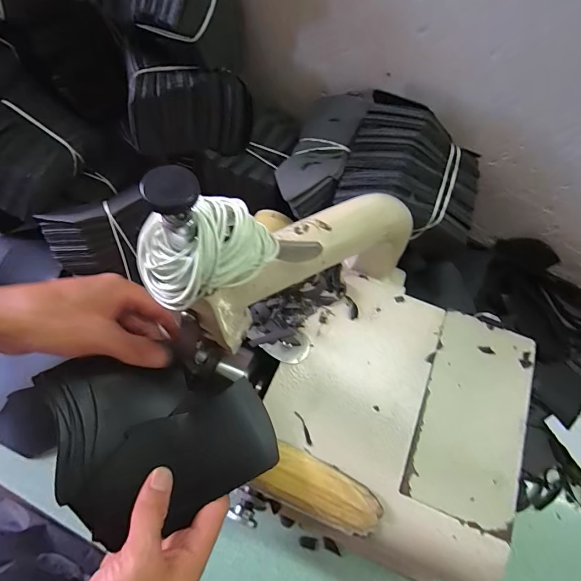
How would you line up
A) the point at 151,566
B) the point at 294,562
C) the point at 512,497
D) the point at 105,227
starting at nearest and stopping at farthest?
the point at 151,566 < the point at 512,497 < the point at 294,562 < the point at 105,227

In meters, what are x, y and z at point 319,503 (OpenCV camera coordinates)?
(0.024, 0.174, 0.305)

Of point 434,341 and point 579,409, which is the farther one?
point 579,409

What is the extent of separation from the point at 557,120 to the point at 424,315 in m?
0.24

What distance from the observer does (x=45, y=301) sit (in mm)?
256

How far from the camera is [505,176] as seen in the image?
0.45 metres

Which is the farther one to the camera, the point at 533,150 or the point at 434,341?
the point at 533,150

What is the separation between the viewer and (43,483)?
1.385ft

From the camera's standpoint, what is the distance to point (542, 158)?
415 millimetres

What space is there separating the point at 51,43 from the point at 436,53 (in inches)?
16.39

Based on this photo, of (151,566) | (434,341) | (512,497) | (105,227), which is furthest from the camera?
(105,227)

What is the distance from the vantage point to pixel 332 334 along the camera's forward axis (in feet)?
1.19

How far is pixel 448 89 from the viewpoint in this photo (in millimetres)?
391

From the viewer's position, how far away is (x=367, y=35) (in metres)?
0.39

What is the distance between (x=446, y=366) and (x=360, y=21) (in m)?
0.36

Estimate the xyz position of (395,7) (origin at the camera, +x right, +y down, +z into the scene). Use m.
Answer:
(0.101, -0.272, 0.359)

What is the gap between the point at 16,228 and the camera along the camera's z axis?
0.55 meters

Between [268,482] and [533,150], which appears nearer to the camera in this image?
[268,482]

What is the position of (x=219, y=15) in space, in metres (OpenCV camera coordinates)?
(-0.080, -0.313, 0.426)

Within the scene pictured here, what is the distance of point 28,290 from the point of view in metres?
0.26

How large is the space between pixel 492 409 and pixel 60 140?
1.820ft

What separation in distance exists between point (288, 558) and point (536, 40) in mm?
557

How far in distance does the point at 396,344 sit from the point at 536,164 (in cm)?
27.0
